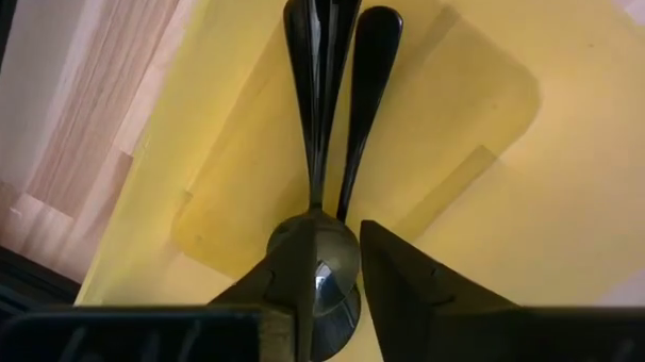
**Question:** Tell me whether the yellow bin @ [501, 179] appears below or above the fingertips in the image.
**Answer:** Above

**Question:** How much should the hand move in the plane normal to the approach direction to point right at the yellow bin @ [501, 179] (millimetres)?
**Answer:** Right by 77 millimetres / up by 0 millimetres

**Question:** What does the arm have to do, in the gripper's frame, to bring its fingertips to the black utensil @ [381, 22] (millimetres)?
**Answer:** Right by 16 millimetres / up by 64 millimetres / forward by 37 millimetres

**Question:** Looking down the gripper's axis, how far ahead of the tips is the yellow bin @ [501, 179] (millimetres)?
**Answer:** 48 millimetres

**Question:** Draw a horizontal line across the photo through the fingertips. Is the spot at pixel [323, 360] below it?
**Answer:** Yes

